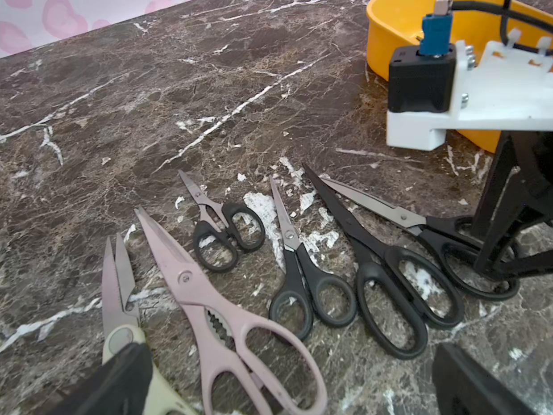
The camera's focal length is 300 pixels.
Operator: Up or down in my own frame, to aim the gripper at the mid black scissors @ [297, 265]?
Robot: down
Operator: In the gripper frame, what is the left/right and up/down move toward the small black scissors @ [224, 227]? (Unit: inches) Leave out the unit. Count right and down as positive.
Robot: (-2.3, 2.3)
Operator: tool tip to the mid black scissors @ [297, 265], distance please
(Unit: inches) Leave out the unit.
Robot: 5.4
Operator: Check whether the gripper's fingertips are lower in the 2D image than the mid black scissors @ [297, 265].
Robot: yes
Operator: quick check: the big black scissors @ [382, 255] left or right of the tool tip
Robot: right
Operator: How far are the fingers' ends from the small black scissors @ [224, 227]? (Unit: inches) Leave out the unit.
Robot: 7.0
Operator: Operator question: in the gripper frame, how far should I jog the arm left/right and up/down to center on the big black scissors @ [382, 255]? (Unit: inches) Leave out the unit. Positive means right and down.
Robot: (2.8, 2.5)
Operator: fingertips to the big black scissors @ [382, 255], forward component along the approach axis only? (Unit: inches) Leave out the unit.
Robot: 5.0
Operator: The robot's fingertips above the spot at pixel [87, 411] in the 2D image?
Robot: yes
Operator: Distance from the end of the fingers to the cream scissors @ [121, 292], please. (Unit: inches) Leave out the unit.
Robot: 7.2
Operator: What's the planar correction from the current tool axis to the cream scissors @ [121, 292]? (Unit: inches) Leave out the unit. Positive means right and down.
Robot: (-5.0, 3.1)
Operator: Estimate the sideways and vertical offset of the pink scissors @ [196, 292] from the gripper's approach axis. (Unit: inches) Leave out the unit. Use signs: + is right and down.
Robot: (-2.7, 3.0)
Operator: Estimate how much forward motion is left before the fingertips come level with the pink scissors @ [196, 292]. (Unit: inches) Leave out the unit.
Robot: 4.0
